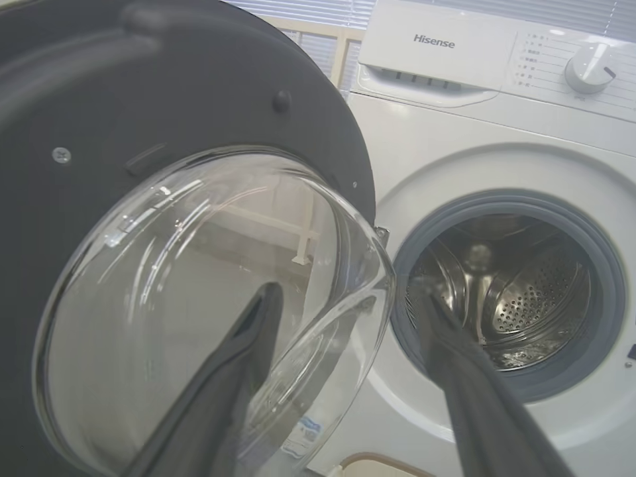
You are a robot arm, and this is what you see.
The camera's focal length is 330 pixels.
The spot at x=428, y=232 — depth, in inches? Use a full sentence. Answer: The range from the camera to the spot at x=428, y=232 is 17.8 inches.
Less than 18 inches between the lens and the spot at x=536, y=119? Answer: Yes.
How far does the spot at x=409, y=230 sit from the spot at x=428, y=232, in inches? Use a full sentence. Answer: The vector from the spot at x=428, y=232 to the spot at x=409, y=230 has a length of 1.1 inches.
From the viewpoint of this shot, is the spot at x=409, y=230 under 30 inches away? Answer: Yes.
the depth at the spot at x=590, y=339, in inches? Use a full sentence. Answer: The spot at x=590, y=339 is at a depth of 16.0 inches.
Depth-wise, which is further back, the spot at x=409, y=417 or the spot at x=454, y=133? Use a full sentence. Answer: As for the spot at x=409, y=417 and the spot at x=454, y=133, the farther away is the spot at x=409, y=417.
